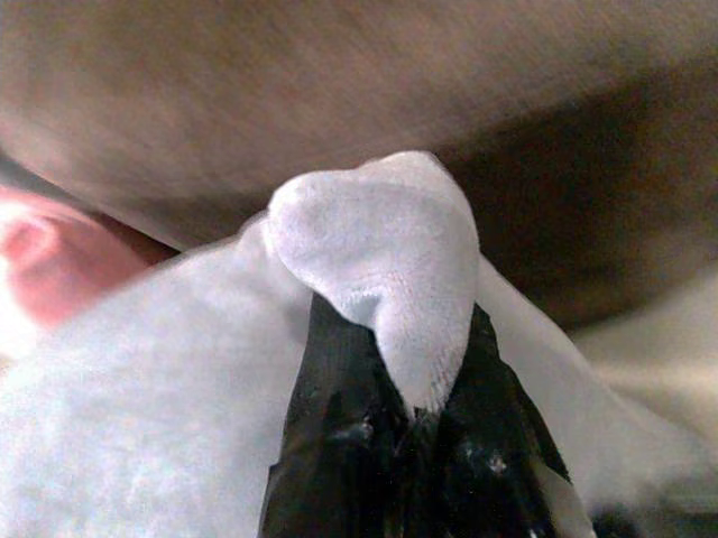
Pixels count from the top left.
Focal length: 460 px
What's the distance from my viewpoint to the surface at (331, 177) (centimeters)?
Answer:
6.4
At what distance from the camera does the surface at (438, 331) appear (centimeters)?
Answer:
6.1
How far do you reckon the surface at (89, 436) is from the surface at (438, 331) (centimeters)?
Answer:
9.6
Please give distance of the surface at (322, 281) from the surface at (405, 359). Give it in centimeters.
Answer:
1.6
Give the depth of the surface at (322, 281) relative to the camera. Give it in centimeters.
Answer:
6.4
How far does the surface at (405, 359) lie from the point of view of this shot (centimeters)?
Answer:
6.0
